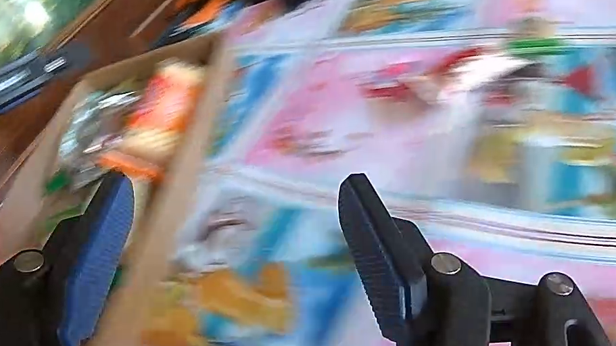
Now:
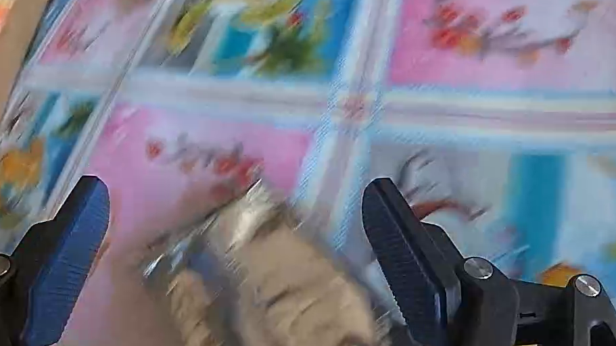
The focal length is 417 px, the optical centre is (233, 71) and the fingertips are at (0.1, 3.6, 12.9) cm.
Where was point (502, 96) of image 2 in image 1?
out of view
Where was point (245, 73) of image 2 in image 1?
[593, 213]
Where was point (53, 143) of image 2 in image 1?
[312, 276]
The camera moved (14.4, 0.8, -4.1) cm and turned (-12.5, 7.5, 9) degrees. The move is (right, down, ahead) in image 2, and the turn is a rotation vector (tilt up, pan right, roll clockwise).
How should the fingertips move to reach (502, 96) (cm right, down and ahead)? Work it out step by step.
In image 1: out of view, so can't triangulate
Depth by eye: about 12.3 cm
Right of the camera: about 9.3 cm
Down from the camera: about 0.9 cm
Offset = (right, down, depth) - fingertips = (9.3, 0.9, 12.3) - (0.1, 3.6, 12.9) = (9.2, -2.7, -0.6) cm
Would the fingertips close on that exact spot? no
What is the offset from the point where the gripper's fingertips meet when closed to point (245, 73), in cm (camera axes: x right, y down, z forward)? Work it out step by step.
In image 1: (593, 213)
Lens distortion: too large to triangulate
Depth by eye: about 19.8 cm
Right of the camera = (x - centre x) * depth / focal length = (245 - 233) * 19.8 / 417 = 0.6 cm
Down from the camera = (y - centre y) * depth / focal length = (73 - 71) * 19.8 / 417 = 0.1 cm
Offset = (right, down, depth) - fingertips = (0.6, 0.1, 19.8) - (0.1, 3.6, 12.9) = (0.5, -3.5, 6.9) cm
Would the fingertips close on that exact spot? no
